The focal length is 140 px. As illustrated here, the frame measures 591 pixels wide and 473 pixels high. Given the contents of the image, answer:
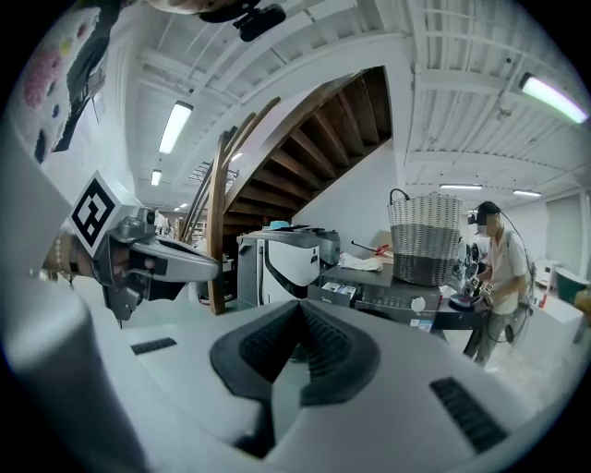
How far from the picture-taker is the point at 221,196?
4.893 ft

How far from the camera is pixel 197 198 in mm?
1958

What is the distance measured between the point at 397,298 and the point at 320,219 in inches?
70.72

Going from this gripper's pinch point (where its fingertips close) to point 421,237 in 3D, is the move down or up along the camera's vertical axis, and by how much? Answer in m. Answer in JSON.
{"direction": "up", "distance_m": 0.030}

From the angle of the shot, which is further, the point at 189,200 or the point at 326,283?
the point at 189,200

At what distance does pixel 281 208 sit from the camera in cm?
229.6

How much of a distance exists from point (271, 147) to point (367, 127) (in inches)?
48.88

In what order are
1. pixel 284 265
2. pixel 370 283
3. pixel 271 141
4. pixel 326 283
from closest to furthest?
1. pixel 370 283
2. pixel 326 283
3. pixel 284 265
4. pixel 271 141

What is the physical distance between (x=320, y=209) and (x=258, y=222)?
104.7 cm

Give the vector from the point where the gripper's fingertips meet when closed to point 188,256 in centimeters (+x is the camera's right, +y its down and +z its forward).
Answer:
(-12.4, -2.5, 3.1)

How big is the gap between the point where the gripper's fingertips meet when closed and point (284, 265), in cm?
88.3

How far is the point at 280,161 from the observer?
4.304 feet

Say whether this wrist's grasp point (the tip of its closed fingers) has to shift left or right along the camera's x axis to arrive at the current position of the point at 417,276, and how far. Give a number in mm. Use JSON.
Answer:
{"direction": "right", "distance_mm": 553}

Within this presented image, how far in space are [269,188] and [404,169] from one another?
2515 millimetres

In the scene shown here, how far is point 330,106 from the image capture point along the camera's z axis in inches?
39.41

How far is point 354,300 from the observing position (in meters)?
0.607

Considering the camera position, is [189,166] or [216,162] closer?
[216,162]

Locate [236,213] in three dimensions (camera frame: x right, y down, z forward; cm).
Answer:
(-89.8, -27.2, 188.0)

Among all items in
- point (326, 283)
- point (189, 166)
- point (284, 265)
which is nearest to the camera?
point (326, 283)

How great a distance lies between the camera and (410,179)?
2930 mm

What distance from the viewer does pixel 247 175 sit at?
50.59 inches

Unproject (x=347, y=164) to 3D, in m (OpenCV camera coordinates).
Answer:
(0.718, -1.009, 1.878)

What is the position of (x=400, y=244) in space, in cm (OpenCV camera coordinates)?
(51.5, 5.9, 61.5)

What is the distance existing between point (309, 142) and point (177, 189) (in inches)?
179.67

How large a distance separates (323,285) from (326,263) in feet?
3.010

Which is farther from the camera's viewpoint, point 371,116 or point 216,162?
point 216,162

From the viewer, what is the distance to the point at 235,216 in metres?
1.861
